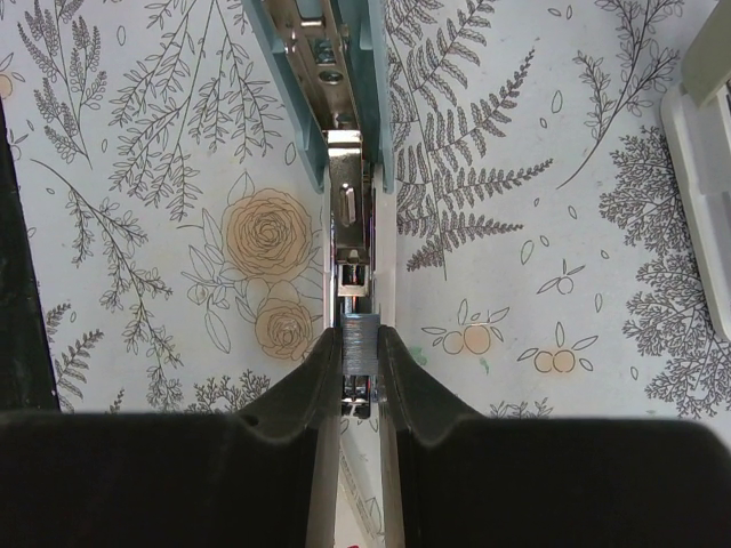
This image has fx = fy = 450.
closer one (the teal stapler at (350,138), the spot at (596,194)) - The teal stapler at (350,138).
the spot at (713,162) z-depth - 154 mm.
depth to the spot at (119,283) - 202 mm.
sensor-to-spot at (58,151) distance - 199 mm.
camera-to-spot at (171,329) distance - 201 mm.
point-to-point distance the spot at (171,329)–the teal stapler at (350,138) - 127 mm.
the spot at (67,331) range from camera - 207 mm.
